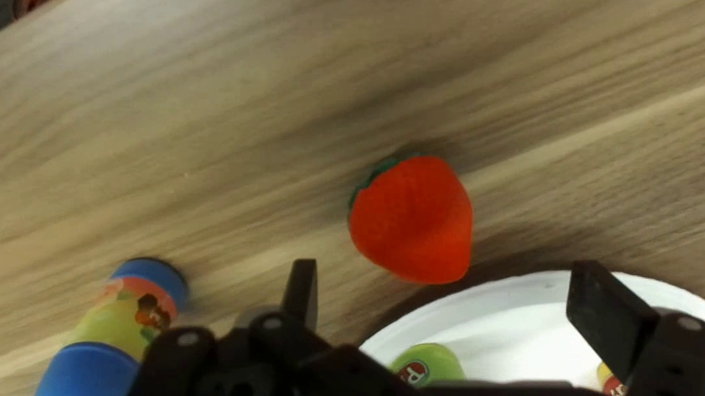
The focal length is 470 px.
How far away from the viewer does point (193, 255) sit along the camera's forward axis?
0.699 ft

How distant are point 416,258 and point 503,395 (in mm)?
70

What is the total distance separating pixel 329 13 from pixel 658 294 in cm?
17.4

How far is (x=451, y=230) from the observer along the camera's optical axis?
157 millimetres

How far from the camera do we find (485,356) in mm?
242

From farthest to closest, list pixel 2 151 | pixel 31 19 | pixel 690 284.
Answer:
pixel 690 284
pixel 2 151
pixel 31 19

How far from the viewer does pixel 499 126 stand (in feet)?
0.60

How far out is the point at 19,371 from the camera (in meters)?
0.25

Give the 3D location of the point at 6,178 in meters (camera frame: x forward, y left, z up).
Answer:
(0.195, 0.141, 0.008)

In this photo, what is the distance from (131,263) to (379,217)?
0.393 ft

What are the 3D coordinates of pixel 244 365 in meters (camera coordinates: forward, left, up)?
(0.109, 0.025, -0.039)

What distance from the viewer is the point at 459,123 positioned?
0.18 m

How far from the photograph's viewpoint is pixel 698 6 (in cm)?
16.2

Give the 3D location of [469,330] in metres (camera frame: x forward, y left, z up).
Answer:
(0.231, -0.057, -0.065)

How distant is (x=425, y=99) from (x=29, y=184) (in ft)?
0.54

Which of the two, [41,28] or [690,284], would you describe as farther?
[690,284]

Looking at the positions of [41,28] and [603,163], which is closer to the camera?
[41,28]

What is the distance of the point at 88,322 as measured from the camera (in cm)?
17.8

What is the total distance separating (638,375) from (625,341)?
0.141 ft

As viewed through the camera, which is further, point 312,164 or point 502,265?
point 502,265

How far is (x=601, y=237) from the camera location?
0.682ft

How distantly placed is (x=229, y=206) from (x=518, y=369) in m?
0.17

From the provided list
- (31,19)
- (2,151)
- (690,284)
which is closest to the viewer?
(31,19)
